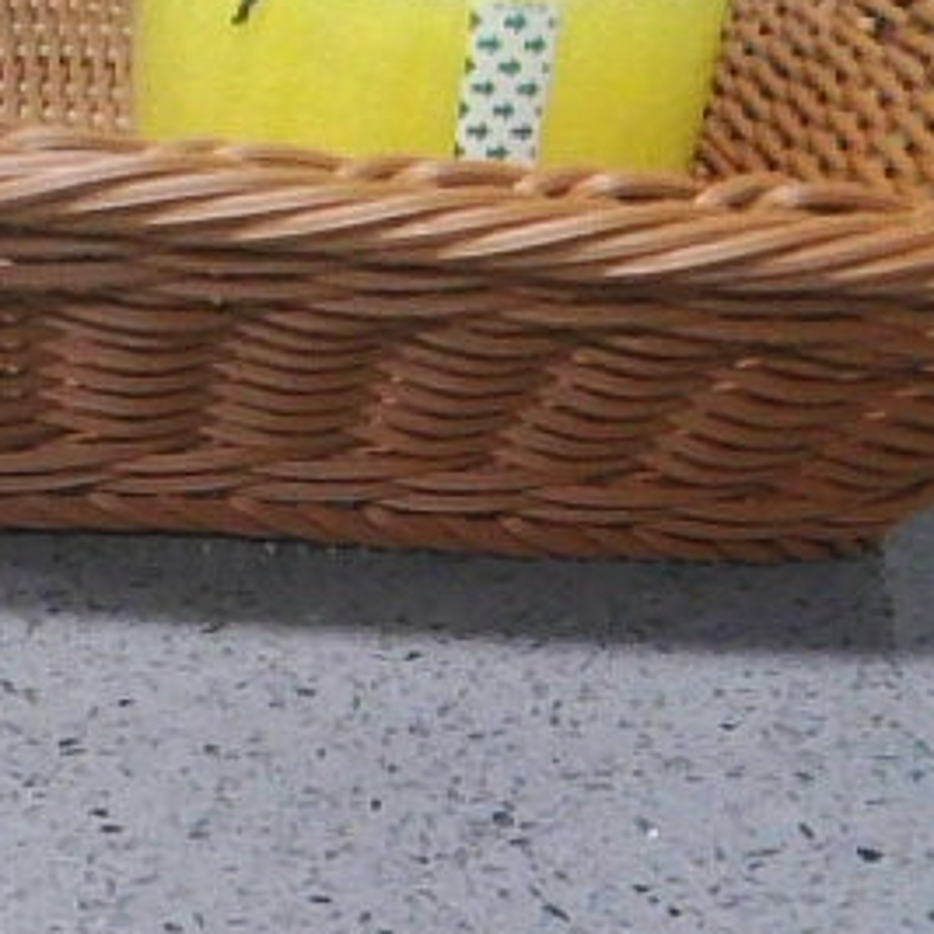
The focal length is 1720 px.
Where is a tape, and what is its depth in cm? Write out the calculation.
Location: (526, 43)
Edge pixels: (138, 45), (718, 45)
Size in pixels = 718 - 138 = 580 px
True size ≈ 10.3 cm
Depth = focal length * true size / size in pixels = 1720 * 10.3 / 580 = 30.5 cm
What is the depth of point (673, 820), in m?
0.213
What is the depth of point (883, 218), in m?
0.200
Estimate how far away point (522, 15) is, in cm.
27.7
